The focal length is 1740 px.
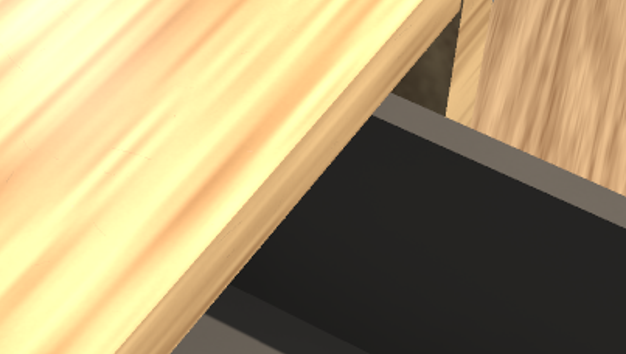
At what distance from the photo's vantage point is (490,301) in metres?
0.376

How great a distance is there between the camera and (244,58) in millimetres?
315

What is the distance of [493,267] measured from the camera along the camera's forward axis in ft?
1.208

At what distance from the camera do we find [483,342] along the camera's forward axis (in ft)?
1.264

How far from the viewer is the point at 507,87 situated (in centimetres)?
101.1

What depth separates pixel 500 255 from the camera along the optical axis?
0.364 meters

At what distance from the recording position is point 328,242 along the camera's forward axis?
1.287ft

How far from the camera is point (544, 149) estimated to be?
3.206ft
